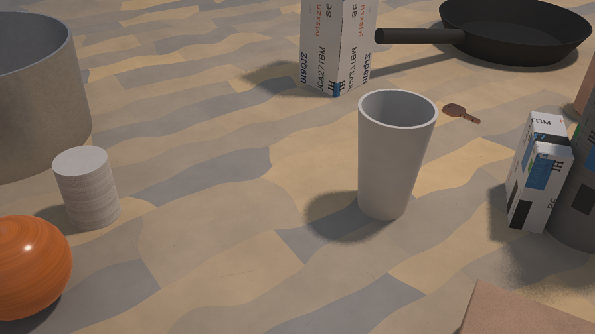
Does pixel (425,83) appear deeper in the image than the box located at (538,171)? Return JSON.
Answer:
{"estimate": true}
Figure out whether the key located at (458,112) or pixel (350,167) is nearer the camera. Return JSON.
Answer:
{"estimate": "pixel (350,167)"}
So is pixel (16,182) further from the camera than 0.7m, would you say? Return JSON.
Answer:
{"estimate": false}
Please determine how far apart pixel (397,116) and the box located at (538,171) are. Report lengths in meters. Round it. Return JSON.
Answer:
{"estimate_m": 0.13}
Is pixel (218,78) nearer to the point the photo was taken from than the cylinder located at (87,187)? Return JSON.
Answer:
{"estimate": false}
